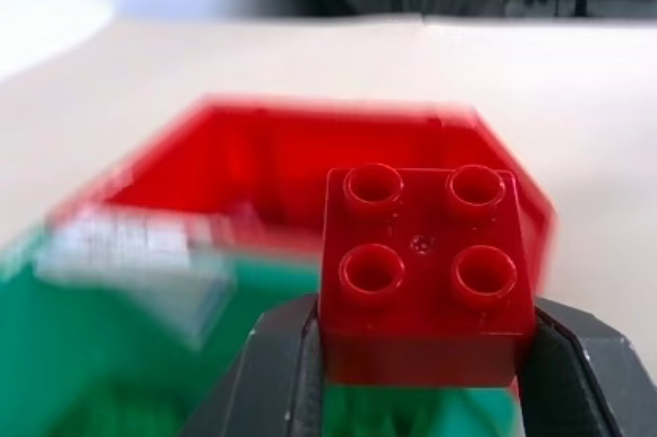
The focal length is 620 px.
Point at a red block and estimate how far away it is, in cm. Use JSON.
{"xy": [428, 302], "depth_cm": 9.3}
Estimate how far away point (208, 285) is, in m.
0.217
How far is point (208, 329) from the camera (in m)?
0.225
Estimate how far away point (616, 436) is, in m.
0.063
